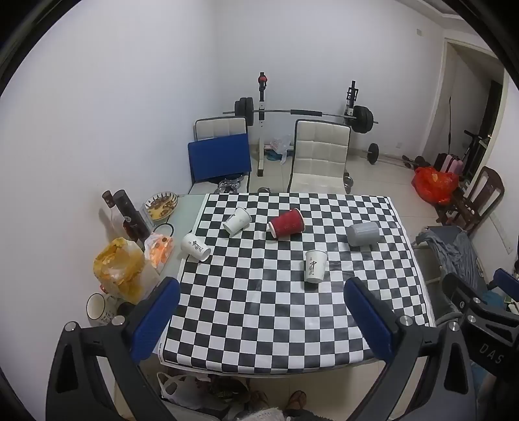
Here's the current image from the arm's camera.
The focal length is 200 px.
Do you know how wide the red ribbed cup seen at x=286, y=224 is? A rough figure will do. Spell it out. eighty-one millimetres
Which is farther away in this picture, the grey cup seen at x=363, y=234 or the yellow bag seen at x=118, y=269? the grey cup
depth from camera for the white paper cup seen at x=237, y=220
A rough figure will do. Spell it out. seven hundred eighteen millimetres
How far would I have to move to get from the yellow bag seen at x=118, y=269 to the white paper cup seen at x=237, y=220 in a straight line? A rough figure will do. Spell it out. four hundred forty millimetres
